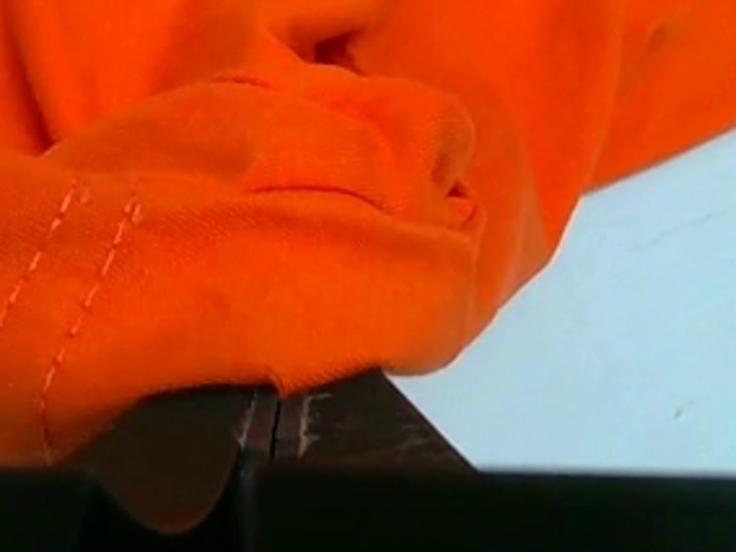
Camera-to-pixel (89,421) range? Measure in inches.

roughly 4.0 inches

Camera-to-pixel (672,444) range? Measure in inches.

roughly 12.9 inches

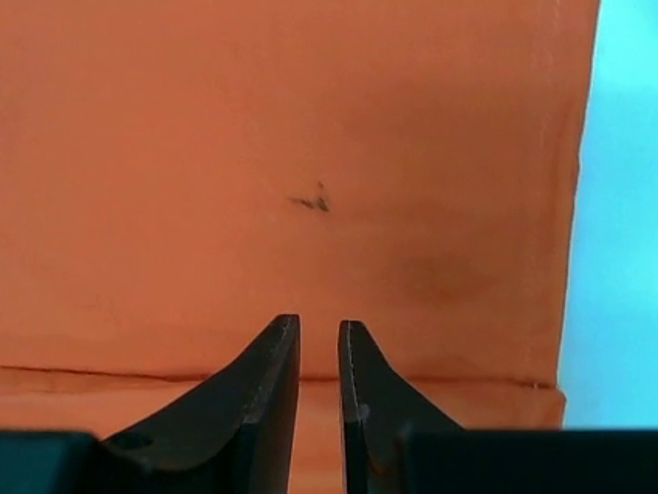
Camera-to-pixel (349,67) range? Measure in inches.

roughly 8.8 inches

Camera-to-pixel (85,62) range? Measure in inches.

roughly 9.3 inches

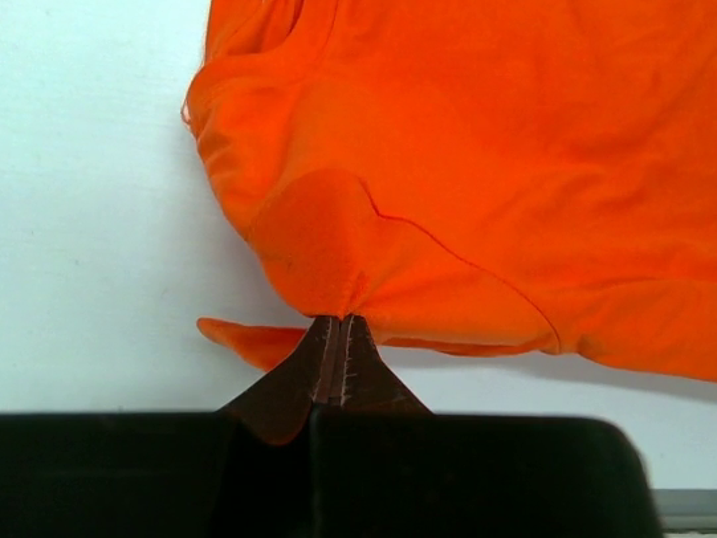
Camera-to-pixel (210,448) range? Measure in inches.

roughly 1.5 inches

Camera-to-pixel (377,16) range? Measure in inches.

roughly 11.0 inches

